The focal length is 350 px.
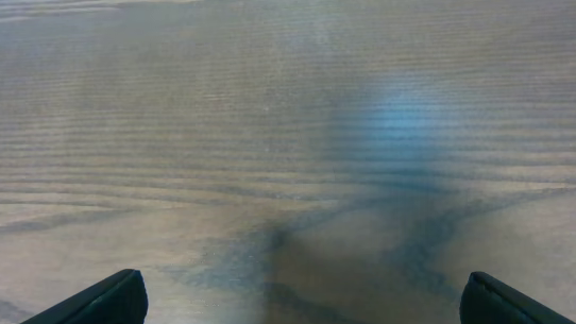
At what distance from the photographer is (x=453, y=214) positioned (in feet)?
0.600

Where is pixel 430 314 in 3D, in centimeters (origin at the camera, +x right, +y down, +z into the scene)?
(7.0, 7.4, 16.4)

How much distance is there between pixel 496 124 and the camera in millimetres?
202

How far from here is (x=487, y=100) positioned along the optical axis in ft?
0.688

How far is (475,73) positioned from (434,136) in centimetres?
5.6

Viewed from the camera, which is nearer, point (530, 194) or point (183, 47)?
point (530, 194)

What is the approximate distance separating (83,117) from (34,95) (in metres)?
0.052

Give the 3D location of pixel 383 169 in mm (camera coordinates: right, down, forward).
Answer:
(56, 4, 200)

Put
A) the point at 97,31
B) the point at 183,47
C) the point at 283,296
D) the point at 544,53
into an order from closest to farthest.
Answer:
1. the point at 283,296
2. the point at 544,53
3. the point at 183,47
4. the point at 97,31

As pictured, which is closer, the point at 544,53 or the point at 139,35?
the point at 544,53

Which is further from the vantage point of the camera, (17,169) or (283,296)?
(17,169)

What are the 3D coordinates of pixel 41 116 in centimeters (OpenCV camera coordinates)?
(-17.8, -3.3, 25.5)

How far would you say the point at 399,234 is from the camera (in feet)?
0.598

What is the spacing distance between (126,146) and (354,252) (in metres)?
0.162

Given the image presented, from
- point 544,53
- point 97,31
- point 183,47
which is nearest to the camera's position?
point 544,53

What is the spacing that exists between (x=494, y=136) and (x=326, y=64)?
0.380 feet

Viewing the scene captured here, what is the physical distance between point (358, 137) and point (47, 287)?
0.200 metres

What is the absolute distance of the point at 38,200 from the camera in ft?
0.734

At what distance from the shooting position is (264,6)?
27.3 cm

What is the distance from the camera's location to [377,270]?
17.6 cm

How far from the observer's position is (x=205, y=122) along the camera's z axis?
0.232m

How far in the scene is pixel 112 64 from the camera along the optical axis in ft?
0.879

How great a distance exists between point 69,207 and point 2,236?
43 mm
